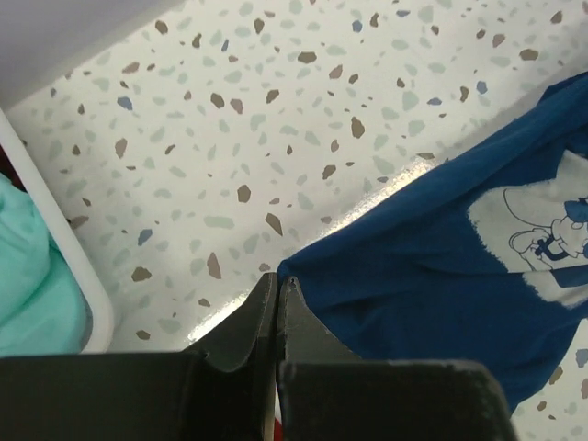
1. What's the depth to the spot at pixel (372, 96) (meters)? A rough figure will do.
Maybe 0.39 m.
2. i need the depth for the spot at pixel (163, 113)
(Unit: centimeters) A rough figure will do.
Roughly 39 cm.
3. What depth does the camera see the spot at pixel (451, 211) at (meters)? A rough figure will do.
0.35 m.
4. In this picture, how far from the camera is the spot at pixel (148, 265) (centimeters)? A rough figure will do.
Its depth is about 36 cm.
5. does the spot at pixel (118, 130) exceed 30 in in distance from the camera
no
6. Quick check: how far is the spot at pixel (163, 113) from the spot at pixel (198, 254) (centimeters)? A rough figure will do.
The distance is about 16 cm.
